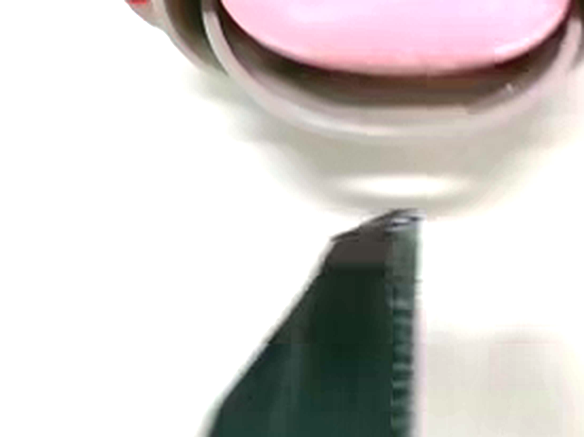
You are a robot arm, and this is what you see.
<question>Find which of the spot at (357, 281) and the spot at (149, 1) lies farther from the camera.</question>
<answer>spot at (149, 1)</answer>
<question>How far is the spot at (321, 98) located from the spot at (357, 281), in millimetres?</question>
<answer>55</answer>
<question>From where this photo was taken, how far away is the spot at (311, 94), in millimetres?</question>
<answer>127</answer>
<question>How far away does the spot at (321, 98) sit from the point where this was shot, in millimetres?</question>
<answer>127</answer>
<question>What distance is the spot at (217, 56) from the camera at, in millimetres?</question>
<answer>129</answer>
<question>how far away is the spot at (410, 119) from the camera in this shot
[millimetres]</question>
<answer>126</answer>
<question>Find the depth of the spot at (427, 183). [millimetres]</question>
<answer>131</answer>
